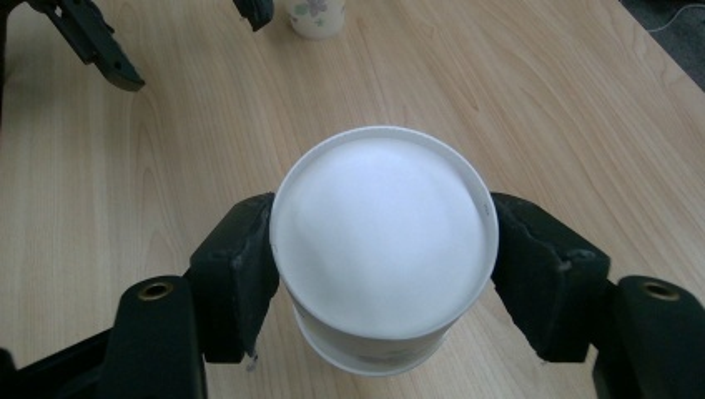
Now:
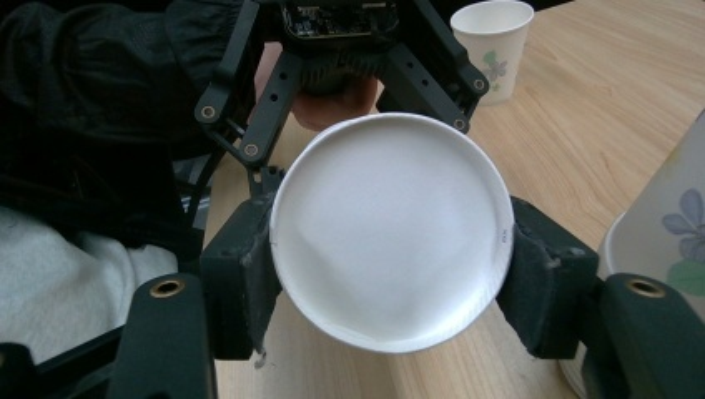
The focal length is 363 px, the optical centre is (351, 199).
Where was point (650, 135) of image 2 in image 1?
[449, 89]
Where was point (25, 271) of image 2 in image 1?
out of view
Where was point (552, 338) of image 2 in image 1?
on the gripper
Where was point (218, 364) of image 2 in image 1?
[16, 339]
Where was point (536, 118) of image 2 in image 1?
[357, 61]
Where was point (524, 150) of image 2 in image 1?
[338, 100]
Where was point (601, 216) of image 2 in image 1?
hidden
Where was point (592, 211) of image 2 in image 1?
hidden
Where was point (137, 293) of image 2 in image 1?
on the gripper
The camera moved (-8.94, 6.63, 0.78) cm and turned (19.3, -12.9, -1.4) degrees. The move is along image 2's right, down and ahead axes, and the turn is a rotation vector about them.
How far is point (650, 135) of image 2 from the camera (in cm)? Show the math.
Same point in image 1: (449, 89)
Lens distortion: small
Without the rotation = (449, 89) rotated by (-19.3, 12.9, 1.4) degrees = (539, 214)
Shift in x = 539 - 650 = -111 px
Pixels from centre = 539 - 351 = 188 px
Depth = (focal length · move right - pixels from centre · move ahead) / shift = (363 · (-8.94) - 188 · 0.78) / (-111) = (-3245.22 - 146.64) / (-111) = -3391.86 / (-111) = 30.6 cm
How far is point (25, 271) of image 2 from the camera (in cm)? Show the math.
Same point in image 1: out of view, so can't triangulate
Depth by eye ≈ 25.1 cm
